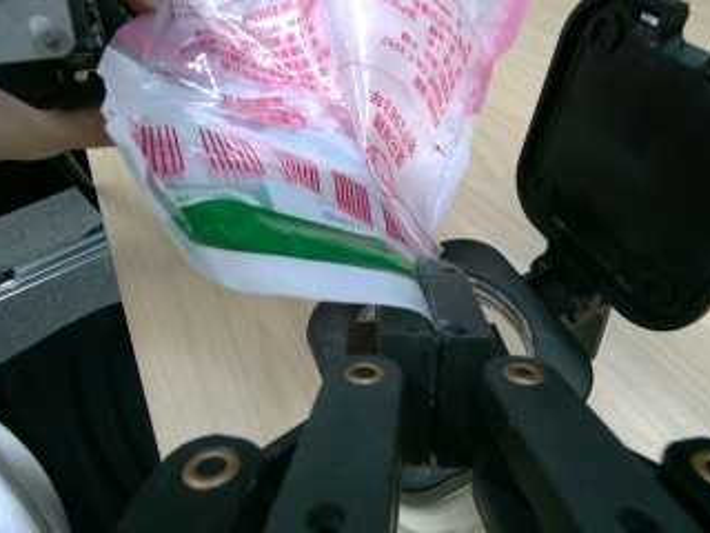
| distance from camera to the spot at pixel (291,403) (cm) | 23.5 |
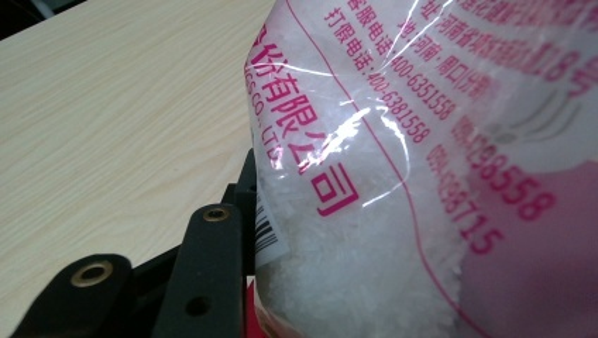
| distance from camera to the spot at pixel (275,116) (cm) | 9.4 |
